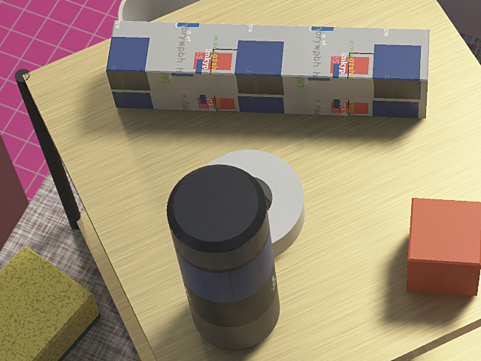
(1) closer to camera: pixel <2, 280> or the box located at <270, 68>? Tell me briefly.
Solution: The box located at <270, 68>, by the look of it.
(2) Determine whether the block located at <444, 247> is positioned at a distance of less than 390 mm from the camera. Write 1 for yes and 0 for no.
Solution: 0
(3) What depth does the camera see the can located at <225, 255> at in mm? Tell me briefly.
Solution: Roughly 770 mm.
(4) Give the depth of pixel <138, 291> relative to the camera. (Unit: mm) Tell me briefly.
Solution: 904 mm, roughly.
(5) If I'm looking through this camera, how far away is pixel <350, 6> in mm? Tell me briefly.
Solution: 1000 mm from the camera.
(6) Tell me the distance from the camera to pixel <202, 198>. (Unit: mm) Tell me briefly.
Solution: The depth is 779 mm.
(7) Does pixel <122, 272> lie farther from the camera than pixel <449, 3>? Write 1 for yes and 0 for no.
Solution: 0
